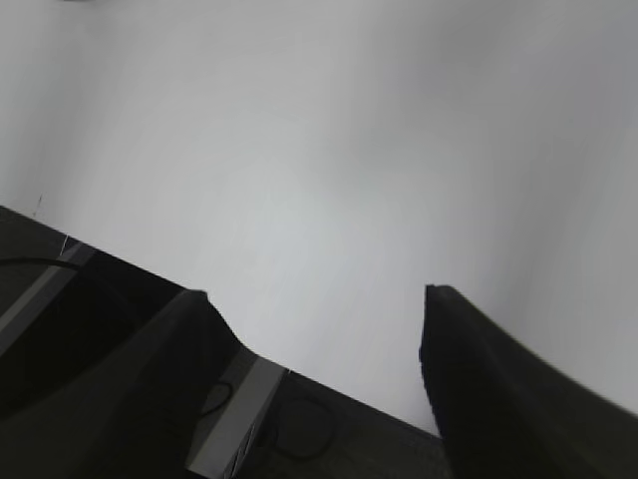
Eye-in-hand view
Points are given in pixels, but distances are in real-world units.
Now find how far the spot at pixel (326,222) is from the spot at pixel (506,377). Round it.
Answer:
roughly 9 inches
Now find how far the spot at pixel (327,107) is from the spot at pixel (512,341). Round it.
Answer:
roughly 9 inches
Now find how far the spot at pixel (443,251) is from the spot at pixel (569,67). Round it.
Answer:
roughly 5 inches
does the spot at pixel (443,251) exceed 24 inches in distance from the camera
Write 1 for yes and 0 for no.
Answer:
0
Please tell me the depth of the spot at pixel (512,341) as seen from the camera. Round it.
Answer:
roughly 4 inches
